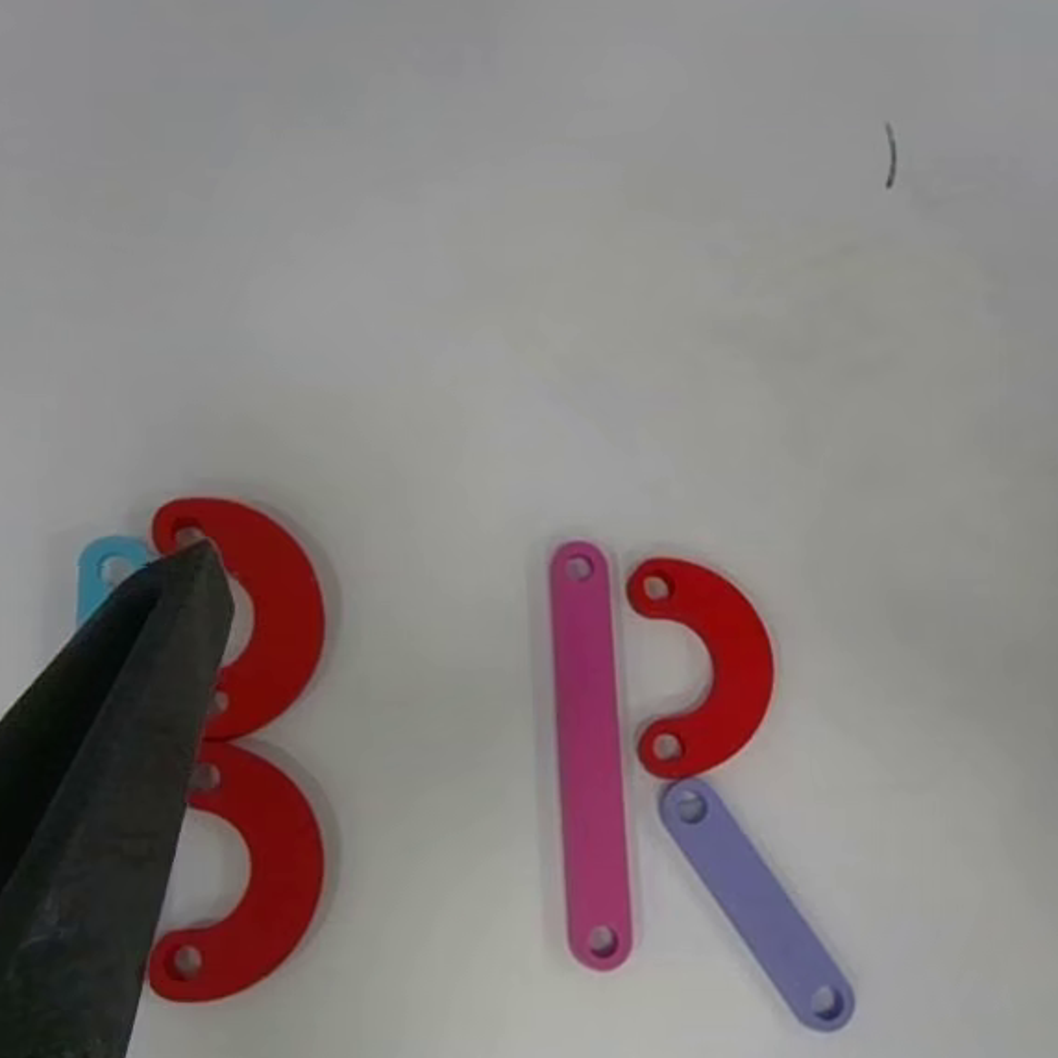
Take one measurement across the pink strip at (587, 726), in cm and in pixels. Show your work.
Physical span ≈ 13.0 cm
Edges: (577, 540), (602, 969)
Apparent span = √((602 - 577)² + (969 - 540)²) = 430 px
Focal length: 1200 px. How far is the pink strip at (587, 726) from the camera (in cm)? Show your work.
Distance from the camera = focal length × physical span / apparent span = 1200 × 13.0 / 430 = 36.3 cm
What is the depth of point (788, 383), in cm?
40.6
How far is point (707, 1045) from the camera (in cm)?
35.3
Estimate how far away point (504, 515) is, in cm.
37.7
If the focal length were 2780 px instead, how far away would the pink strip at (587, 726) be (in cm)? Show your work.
Distance from the camera = focal length × physical span / apparent span = 2780 × 13.0 / 430 = 84.0 cm
